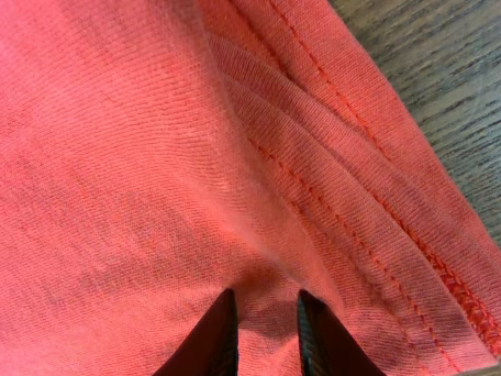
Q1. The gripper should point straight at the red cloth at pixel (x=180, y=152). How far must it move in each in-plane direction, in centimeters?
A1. 2.1 cm left and 4.3 cm up, roughly.

